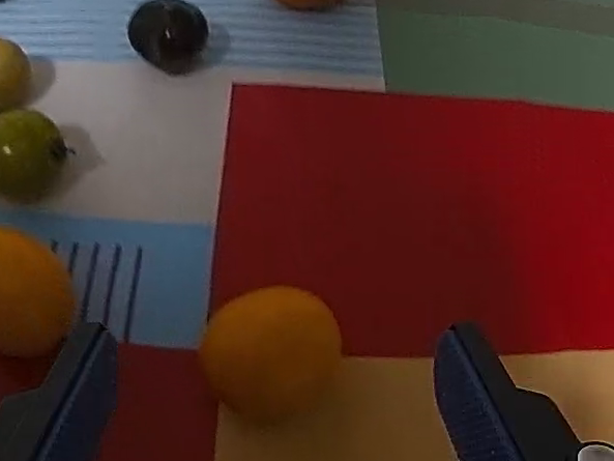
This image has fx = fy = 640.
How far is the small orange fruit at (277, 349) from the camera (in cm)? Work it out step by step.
True size ≈ 3.4 cm
Opposite edges: (208, 381), (337, 322)
Apparent size = √((337 − 208)² + (381 − 322)²) = 142 px
Depth = focal length × true size ÷ apparent size = 640 × 3.4 ÷ 142 = 15.3 cm
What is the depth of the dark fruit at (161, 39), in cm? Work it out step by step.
True size ≈ 2.5 cm
Opposite edges: (146, 60), (189, 3)
Apparent size = √((189 − 146)² + (60 − 3)²) = 71 px
Depth = focal length × true size ÷ apparent size = 640 × 2.5 ÷ 71 = 22.5 cm
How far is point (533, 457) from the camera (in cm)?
7.6
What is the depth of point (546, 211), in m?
0.200
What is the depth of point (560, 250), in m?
0.191
